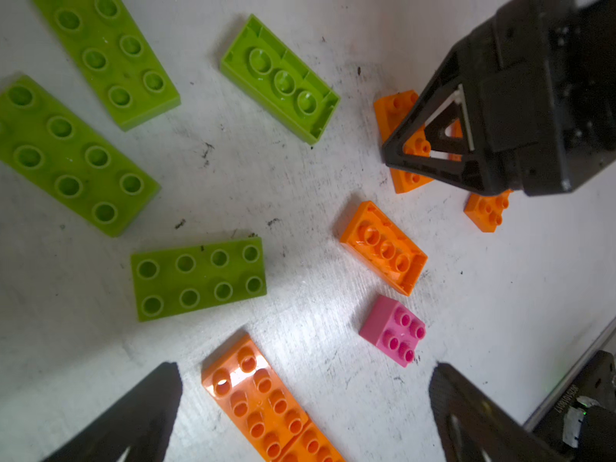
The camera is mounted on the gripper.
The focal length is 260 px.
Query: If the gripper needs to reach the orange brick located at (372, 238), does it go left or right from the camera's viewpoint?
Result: Right
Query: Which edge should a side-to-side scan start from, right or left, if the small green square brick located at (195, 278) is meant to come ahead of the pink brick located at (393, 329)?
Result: Left
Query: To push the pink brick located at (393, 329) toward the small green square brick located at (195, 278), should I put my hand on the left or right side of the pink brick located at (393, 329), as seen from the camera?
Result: Right
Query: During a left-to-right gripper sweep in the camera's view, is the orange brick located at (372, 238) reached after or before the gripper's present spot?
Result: After
